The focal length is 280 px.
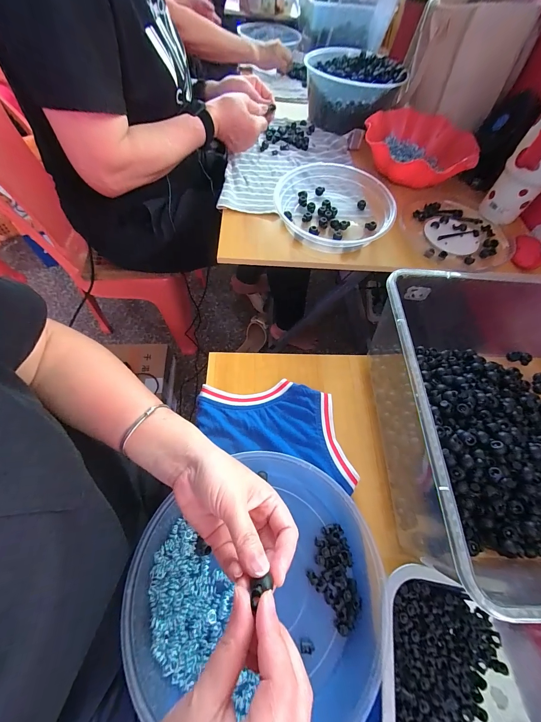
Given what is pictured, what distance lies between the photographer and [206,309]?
1.08 meters

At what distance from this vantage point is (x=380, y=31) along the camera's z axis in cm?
125.5

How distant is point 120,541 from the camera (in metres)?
0.24

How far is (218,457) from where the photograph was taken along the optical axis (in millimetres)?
253

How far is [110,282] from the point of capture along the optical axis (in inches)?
28.36

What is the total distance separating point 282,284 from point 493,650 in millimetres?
983

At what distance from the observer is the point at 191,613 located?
0.26 meters

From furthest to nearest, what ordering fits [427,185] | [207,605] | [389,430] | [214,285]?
[214,285], [427,185], [389,430], [207,605]

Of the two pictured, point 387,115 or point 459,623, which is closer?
point 459,623

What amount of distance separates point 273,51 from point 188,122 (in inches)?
37.88

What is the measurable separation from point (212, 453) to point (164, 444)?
0.04 metres

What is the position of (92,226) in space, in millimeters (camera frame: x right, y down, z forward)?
(-370, -279, 592)

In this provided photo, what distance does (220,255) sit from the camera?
0.46 m

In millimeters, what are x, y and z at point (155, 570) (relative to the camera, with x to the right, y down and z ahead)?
(-111, 201, 273)

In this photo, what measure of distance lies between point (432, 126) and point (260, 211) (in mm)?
609

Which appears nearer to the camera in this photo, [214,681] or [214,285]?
[214,681]

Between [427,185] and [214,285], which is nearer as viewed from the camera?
[427,185]

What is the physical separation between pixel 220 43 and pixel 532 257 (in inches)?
46.29

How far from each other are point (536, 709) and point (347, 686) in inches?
7.68

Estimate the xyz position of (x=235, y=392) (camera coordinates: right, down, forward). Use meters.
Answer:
(-0.047, 0.042, 0.389)

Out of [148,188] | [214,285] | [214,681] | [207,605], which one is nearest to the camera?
[214,681]

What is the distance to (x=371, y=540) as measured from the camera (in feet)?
0.92

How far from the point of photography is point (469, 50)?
0.70 meters
